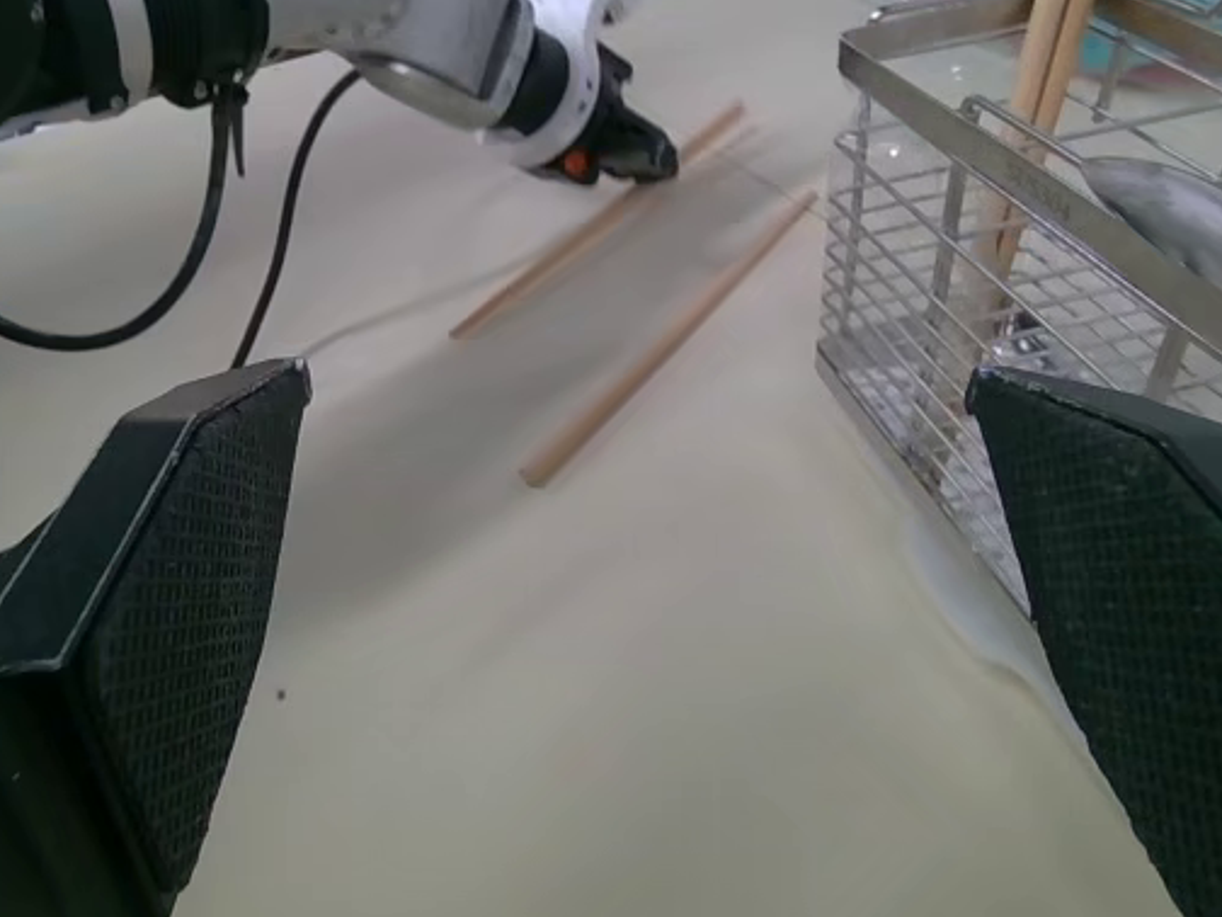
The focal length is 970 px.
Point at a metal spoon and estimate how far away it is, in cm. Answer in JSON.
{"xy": [1179, 221], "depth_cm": 18.2}
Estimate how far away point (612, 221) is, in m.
0.474
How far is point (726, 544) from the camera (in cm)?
30.4
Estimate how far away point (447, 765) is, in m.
0.255
